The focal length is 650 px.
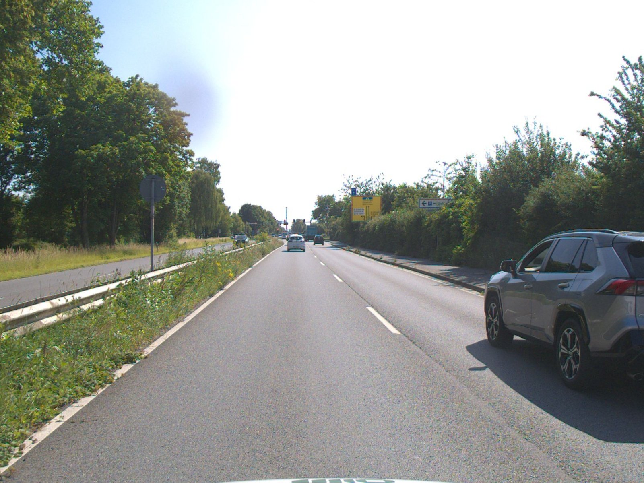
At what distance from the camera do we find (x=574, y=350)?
23.2ft

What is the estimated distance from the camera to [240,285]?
2023 cm

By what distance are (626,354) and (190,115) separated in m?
59.0

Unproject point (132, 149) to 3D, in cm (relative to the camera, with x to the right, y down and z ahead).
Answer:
(-1566, -726, 5322)

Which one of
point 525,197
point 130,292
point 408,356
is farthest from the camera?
point 525,197

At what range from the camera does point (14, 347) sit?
5933 millimetres

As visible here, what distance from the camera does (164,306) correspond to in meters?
11.3

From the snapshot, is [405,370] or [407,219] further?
[407,219]

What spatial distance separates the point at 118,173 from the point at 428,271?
34.8m

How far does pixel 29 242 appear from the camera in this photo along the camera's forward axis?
66565 millimetres

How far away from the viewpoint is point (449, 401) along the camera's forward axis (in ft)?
21.0

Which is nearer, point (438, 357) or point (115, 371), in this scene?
point (115, 371)

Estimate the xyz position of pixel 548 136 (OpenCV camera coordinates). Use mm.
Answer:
(9101, -4007, 26247)

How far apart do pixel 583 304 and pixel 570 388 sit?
874 millimetres

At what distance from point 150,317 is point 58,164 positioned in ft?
161

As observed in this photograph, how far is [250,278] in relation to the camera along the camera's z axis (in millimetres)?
23298

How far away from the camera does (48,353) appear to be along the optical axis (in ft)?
21.4

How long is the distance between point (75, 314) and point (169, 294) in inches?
176

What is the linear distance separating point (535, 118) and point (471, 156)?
12.4 metres

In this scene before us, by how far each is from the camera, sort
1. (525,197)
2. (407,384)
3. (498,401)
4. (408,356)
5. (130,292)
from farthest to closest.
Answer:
(525,197)
(130,292)
(408,356)
(407,384)
(498,401)

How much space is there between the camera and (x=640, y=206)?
15713mm

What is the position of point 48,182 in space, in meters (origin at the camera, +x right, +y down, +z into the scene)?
(-22.07, -4.51, 51.96)

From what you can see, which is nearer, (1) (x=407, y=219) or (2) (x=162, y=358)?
(2) (x=162, y=358)
